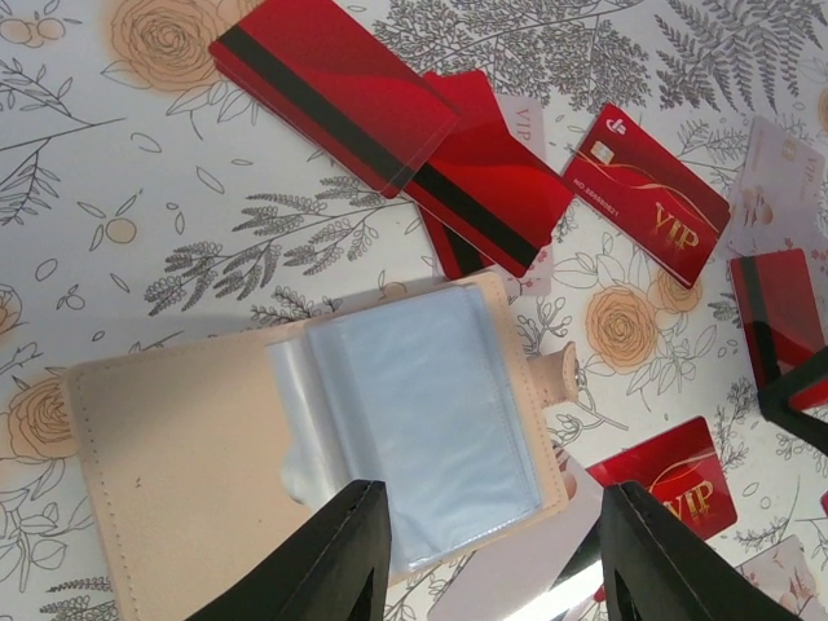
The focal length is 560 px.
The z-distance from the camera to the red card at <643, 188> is 27.7 centimetres.
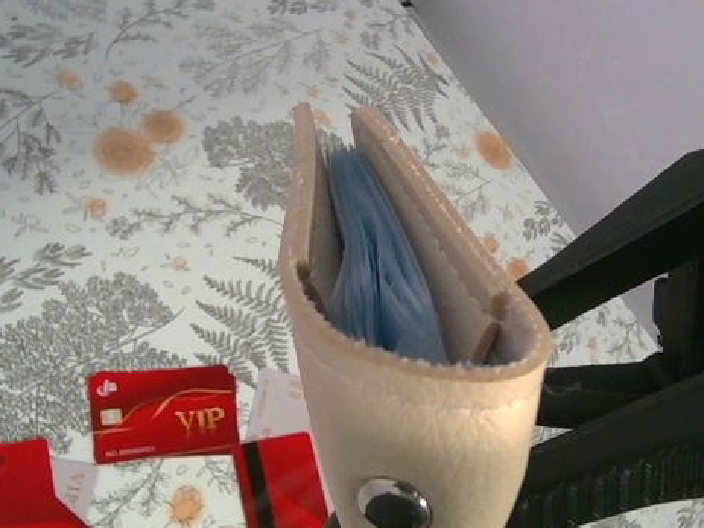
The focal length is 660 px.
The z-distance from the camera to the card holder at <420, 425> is 5.2 centimetres.
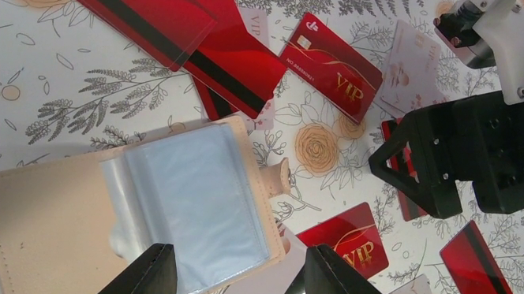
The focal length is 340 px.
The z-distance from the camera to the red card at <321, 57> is 27.5 centimetres.
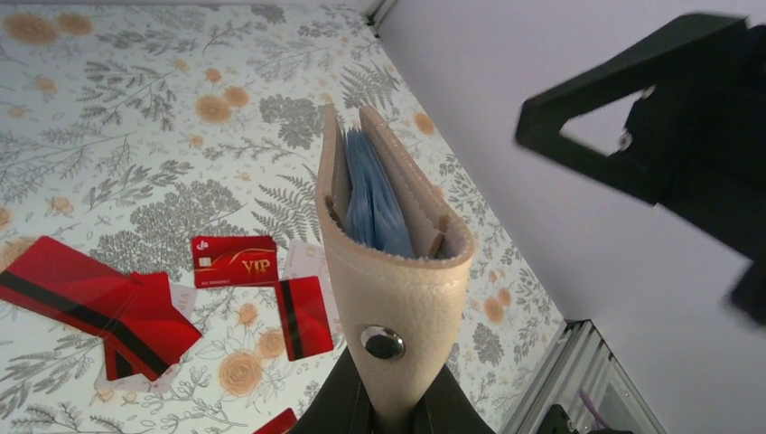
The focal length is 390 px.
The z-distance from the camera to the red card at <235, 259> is 41.3 centimetres.
